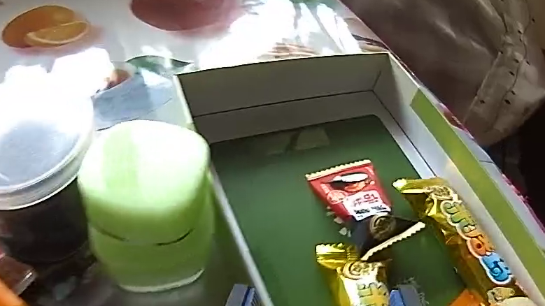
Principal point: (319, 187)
Question: Determine the 3D coordinates of the green cup in the camera frame, defined as x forward, y left, z up, and express them in cm.
Answer: (14.2, 6.0, -1.2)

Question: Give the 3D coordinates of the red packet relative to the camera origin, in cm, with the axis convention x forward, y left, z up.
Answer: (23.0, -1.7, -0.3)

